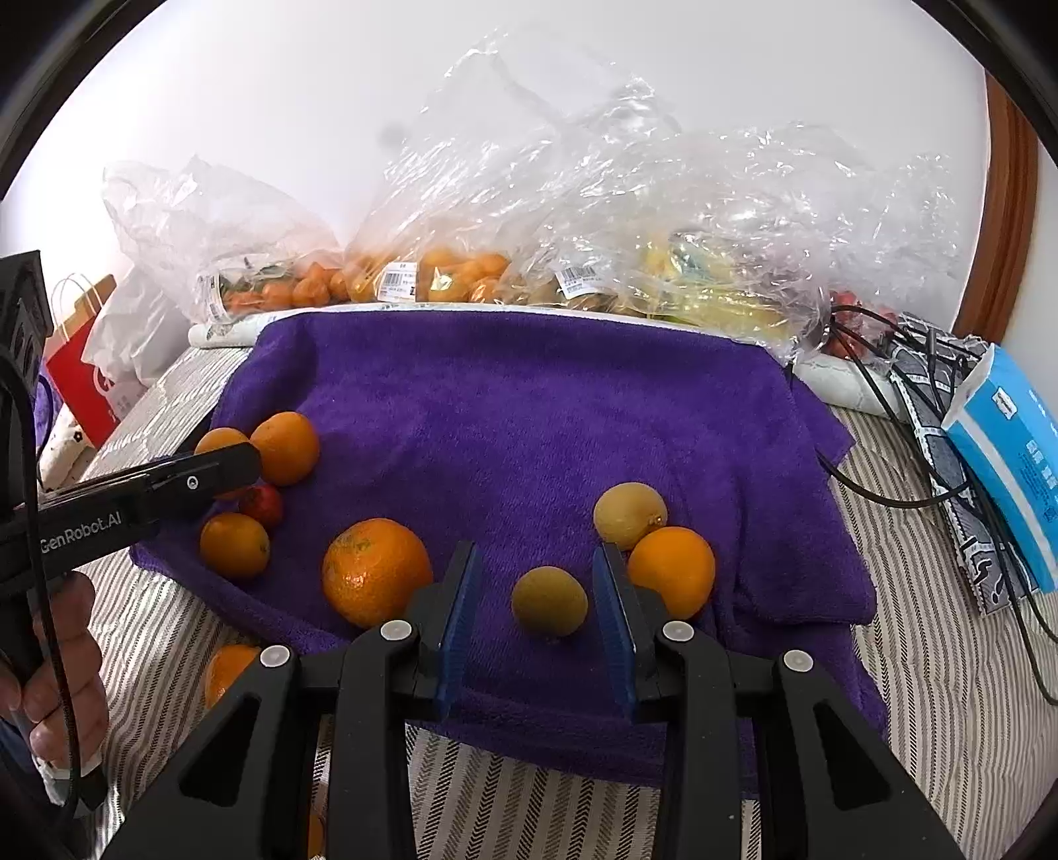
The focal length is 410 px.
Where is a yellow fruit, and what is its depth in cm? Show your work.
Position in the image: (629, 515)
Edge pixels: (598, 534), (657, 492)
Span in pixels = √((657 - 598)² + (534 - 492)²) = 72 px
Physical span ≈ 2.8 cm
Depth = focal length × physical span / span in pixels = 410 × 2.8 / 72 = 15.9 cm
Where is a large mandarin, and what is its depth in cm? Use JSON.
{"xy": [375, 570], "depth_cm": 12.4}
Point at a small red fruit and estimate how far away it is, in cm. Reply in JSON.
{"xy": [262, 506], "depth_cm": 16.3}
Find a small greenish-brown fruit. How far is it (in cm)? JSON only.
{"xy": [548, 601], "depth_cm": 12.7}
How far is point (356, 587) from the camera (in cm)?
12.2
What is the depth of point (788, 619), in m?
0.113
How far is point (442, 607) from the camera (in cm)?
8.3
